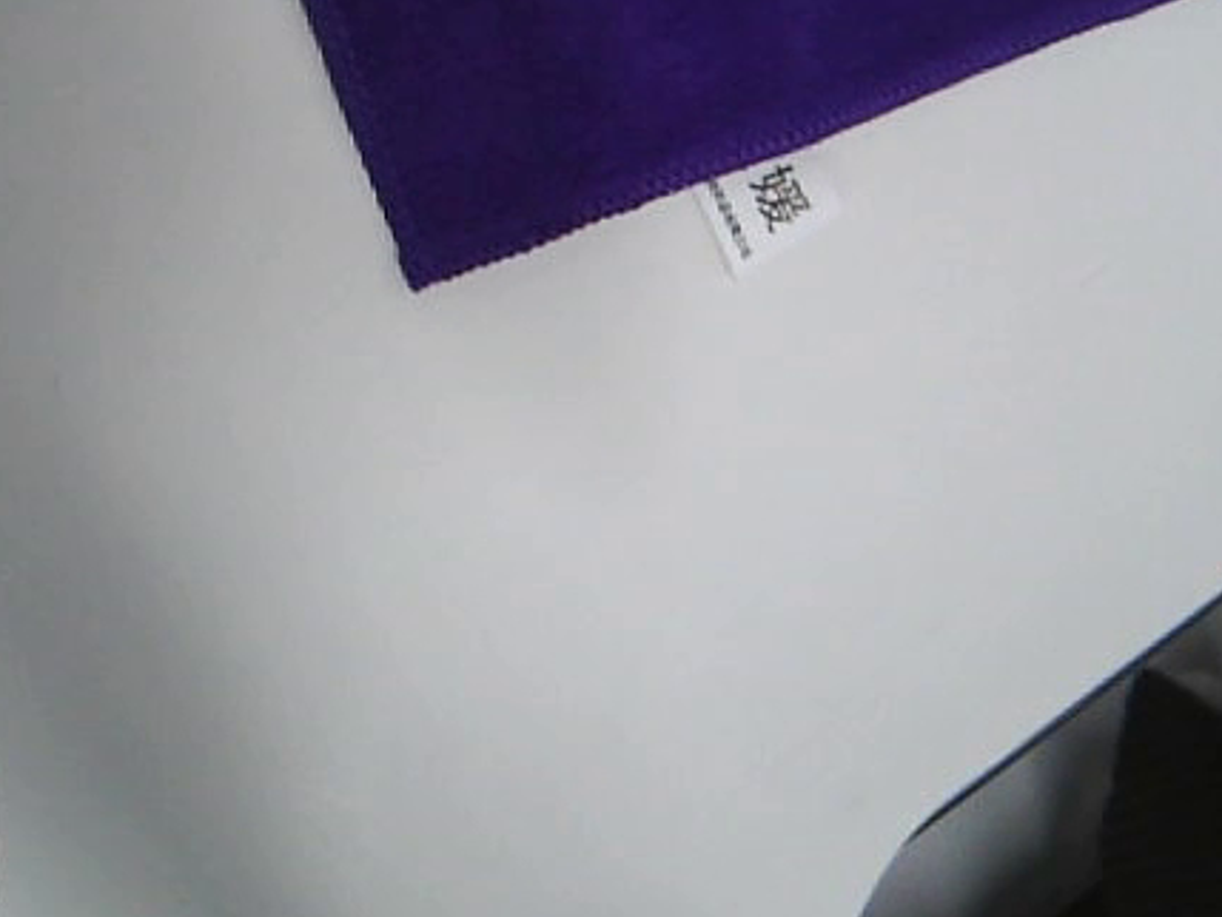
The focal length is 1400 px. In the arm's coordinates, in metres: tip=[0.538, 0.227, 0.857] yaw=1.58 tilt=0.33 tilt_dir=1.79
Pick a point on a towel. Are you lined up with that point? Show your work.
Towel: pixel (591, 1)
Going straight down, the gripper lands at: (296, 382)
Gap right in the picture: about 0.052 m
Gap up in the picture: about 0.063 m
Picture right, in the arm's axes = (cos(yaw), sin(yaw)) = (cos(1.58), sin(1.58)) = (-0.009, 1.000)
Picture up, in the arm's axes = (-sin(yaw), cos(yaw)) = (-1.000, -0.009)
Move = gap right * picture right + gap up * picture up = 0.052 * (-0.009, 1.000) + 0.063 * (-1.000, -0.009) = (-0.063, 0.051) m
New position = tip + move = (0.538, 0.227) + (-0.063, 0.051) = (0.475, 0.278) m
Distance to move = sqrt((-0.063)^2 + 0.051^2) = 0.081 m
Lined up (within 0.02 m)? 0.081 >= 0.02, so no
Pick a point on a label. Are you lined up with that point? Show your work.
Label: pixel (773, 206)
Going straight down, the gripper lands at: (296, 382)
Gap right in the picture: about 0.090 m
Gap up in the picture: about 0.026 m
Picture right, in the arm's axes = (cos(yaw), sin(yaw)) = (cos(1.58), sin(1.58)) = (-0.009, 1.000)
Picture up, in the arm's axes = (-sin(yaw), cos(yaw)) = (-1.000, -0.009)
Move = gap right * picture right + gap up * picture up = 0.090 * (-0.009, 1.000) + 0.026 * (-1.000, -0.009) = (-0.027, 0.090) m
New position = tip + move = (0.538, 0.227) + (-0.027, 0.090) = (0.511, 0.317) m
Distance to move = sqrt((-0.027)^2 + 0.090^2) = 0.094 m
Lined up (within 0.02 m)? 0.094 >= 0.02, so no
